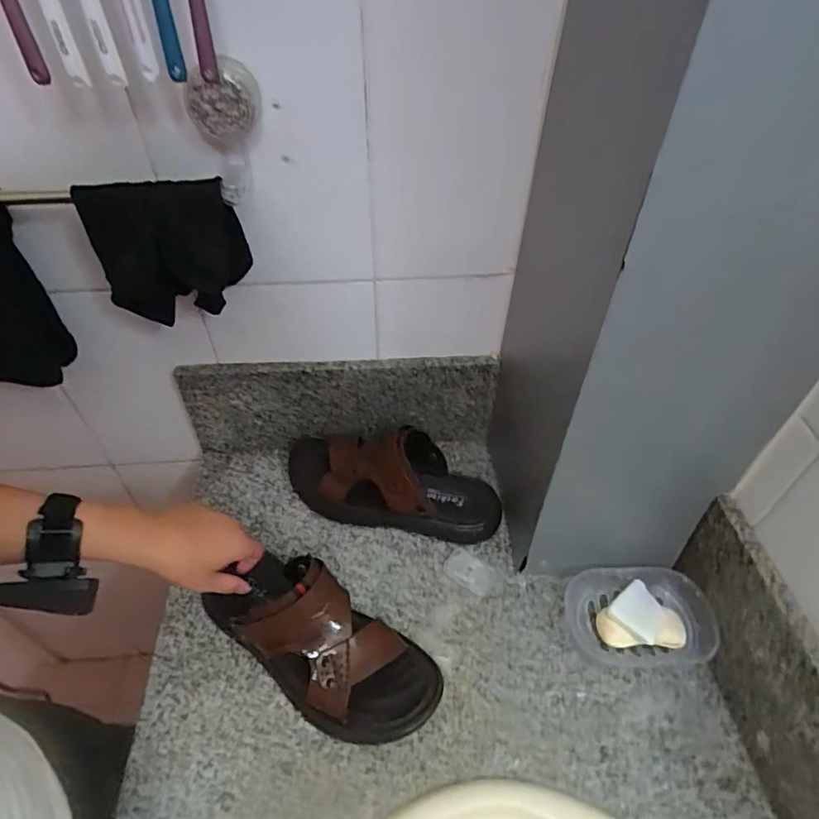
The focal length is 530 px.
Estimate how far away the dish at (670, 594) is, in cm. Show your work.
Edge pixels: (563, 618), (716, 618)
Actual span ≈ 16.7 cm
Span in the image = 716 − 563 = 153 px
Distance from the camera = focal length × actual span ÷ span in the image = 530 × 16.7 ÷ 153 = 57.8 cm
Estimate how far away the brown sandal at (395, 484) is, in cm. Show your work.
Edge pixels: (287, 460), (499, 498)
Actual span ≈ 27.8 cm
Span in the image = √((499 − 287)² + (498 − 460)²) = 215 px
Distance from the camera = focal length × actual span ÷ span in the image = 530 × 27.8 ÷ 215 = 68.5 cm
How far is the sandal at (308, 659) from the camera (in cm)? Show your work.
Edge pixels: (244, 576), (420, 728)
Actual span ≈ 23.3 cm
Span in the image = √((420 − 244)² + (728 − 576)²) = 233 px
Distance from the camera = focal length × actual span ÷ span in the image = 530 × 23.3 ÷ 233 = 53.0 cm
